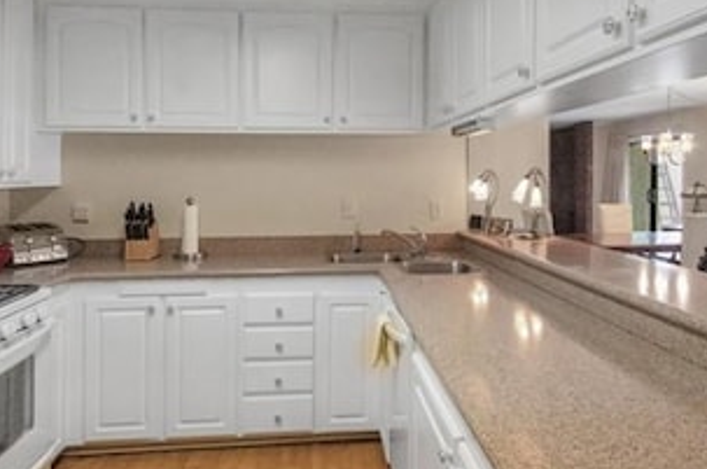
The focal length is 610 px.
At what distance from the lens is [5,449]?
2.26 m

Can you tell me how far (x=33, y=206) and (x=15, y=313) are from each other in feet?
4.44

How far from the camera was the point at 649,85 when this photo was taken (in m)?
1.60

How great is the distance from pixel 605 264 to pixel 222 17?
231 centimetres

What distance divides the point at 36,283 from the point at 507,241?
86.6 inches

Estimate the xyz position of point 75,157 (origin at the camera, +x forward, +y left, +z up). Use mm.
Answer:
(3506, 1607, 450)

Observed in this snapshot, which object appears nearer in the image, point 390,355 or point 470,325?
point 470,325

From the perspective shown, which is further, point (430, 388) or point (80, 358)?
point (80, 358)

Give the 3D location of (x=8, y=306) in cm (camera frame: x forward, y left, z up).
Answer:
(227, 129, -27)

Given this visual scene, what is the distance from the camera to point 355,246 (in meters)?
3.65

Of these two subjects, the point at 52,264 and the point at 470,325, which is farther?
the point at 52,264

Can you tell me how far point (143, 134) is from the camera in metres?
3.51

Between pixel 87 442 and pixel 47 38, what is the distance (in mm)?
2067

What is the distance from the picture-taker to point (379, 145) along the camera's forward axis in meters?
3.70

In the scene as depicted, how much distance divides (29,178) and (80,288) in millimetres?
634

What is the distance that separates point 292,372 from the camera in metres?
3.08

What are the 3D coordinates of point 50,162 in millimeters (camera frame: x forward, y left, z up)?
(3302, 1654, 398)

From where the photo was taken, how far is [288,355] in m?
3.07

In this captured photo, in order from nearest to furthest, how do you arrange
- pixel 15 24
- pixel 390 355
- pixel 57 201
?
pixel 390 355
pixel 15 24
pixel 57 201

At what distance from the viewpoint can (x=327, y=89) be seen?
3.34 m

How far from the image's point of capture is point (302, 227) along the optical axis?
367 centimetres

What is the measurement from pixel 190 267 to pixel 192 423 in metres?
0.78

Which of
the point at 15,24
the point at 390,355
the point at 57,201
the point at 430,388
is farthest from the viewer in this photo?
the point at 57,201
